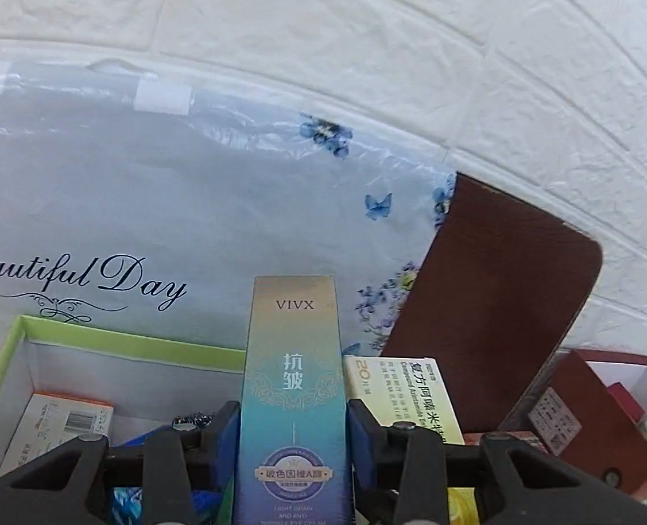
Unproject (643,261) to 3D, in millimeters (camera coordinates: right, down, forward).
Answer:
(385, -13, 408)

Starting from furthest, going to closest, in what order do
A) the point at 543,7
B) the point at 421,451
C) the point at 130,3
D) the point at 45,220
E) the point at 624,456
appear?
the point at 624,456 → the point at 543,7 → the point at 45,220 → the point at 130,3 → the point at 421,451

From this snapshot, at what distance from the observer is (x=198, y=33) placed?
0.683ft

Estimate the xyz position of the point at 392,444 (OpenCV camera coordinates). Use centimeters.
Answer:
(1.8, 4.6, 10.1)

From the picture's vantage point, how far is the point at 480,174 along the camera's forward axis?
11.66 inches

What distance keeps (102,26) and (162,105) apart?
0.065 m

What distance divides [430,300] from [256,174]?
0.533 ft

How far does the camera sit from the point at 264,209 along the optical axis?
0.806ft

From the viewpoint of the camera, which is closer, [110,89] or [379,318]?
[110,89]

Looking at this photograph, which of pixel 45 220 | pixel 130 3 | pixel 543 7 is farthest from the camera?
pixel 543 7

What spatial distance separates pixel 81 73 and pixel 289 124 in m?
0.120

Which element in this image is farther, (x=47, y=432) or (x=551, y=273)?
(x=551, y=273)

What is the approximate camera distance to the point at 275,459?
11.9 centimetres

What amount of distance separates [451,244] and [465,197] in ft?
0.118

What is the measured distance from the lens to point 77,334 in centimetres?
24.3

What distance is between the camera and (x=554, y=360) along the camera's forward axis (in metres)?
0.440

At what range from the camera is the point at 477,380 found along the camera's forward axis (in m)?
0.379

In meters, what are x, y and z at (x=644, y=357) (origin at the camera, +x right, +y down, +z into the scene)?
(0.511, 0.132, 0.521)

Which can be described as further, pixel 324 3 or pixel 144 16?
pixel 324 3

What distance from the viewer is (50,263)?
0.223m

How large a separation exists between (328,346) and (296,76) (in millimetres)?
164

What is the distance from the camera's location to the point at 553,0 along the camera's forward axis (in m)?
0.237

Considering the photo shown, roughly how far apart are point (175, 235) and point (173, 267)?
2.1 cm
